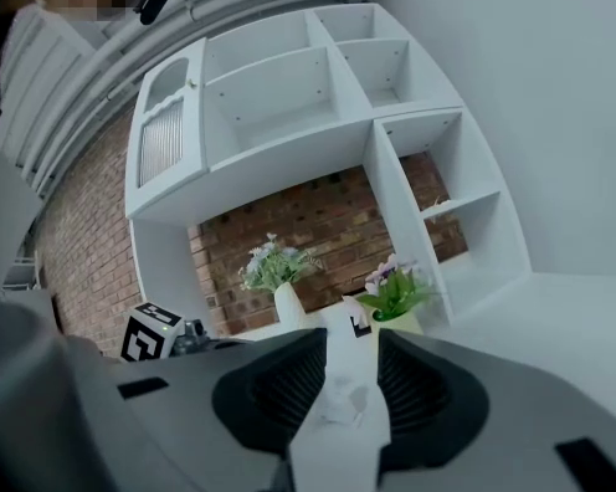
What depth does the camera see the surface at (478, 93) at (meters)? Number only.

0.332

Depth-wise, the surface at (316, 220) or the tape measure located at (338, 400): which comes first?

tape measure located at (338, 400)

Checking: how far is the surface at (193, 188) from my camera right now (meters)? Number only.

0.451

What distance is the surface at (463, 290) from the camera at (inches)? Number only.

16.0

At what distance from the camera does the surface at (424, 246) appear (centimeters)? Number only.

34.2

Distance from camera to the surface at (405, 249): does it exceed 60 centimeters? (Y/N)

N

